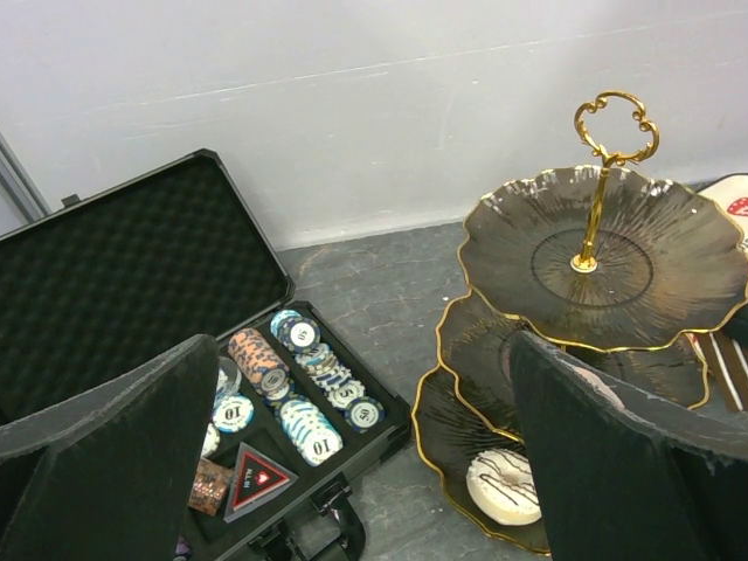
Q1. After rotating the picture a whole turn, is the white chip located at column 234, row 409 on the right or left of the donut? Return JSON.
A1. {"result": "left"}

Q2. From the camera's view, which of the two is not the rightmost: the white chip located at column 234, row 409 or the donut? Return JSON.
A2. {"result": "the white chip"}

